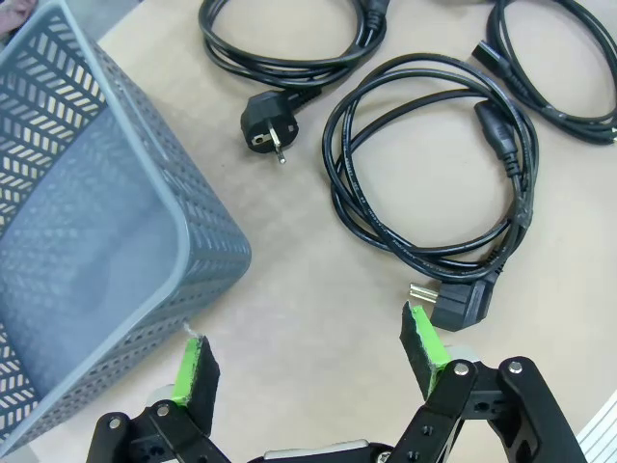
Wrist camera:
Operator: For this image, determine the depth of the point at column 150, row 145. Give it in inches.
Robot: 5.6 inches
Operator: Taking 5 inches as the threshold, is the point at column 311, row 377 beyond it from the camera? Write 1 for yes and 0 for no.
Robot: 1
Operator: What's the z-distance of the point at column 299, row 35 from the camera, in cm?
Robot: 25.8 centimetres
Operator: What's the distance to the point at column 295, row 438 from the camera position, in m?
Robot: 0.234 metres
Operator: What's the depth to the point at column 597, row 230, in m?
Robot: 0.220 metres
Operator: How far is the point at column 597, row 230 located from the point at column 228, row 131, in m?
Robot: 0.312 metres
